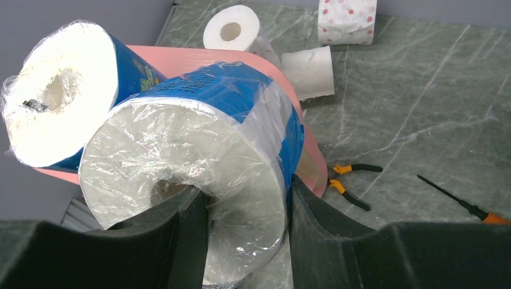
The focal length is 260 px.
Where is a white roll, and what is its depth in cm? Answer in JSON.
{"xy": [307, 68], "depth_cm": 53.3}
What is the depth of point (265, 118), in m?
0.126
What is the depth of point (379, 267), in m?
0.040
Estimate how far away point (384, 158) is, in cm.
54.1
